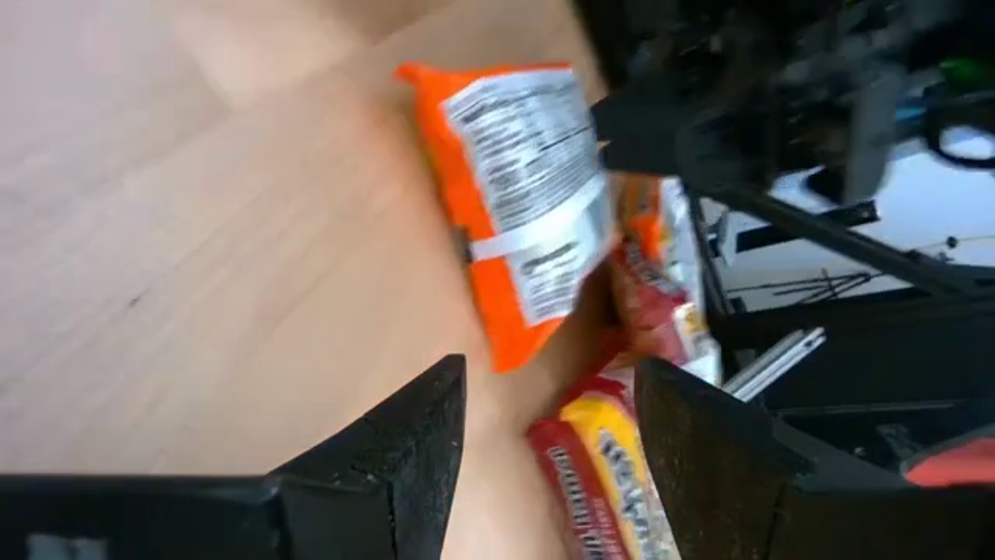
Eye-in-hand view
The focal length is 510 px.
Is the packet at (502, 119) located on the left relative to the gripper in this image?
Yep

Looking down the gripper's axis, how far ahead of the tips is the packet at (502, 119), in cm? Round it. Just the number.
10

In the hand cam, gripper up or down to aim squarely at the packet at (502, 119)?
up

